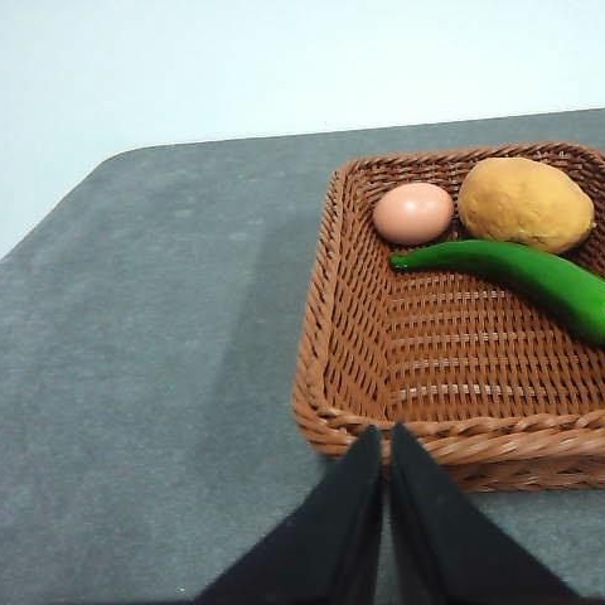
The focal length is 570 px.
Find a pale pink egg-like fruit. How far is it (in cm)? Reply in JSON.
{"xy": [415, 213], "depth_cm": 39.7}
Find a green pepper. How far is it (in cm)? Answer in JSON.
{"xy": [596, 309], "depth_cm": 29.2}
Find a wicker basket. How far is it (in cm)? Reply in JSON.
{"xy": [516, 403], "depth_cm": 27.9}
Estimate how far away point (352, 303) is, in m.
0.298
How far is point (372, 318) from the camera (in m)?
0.322
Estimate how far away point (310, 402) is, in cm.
21.0
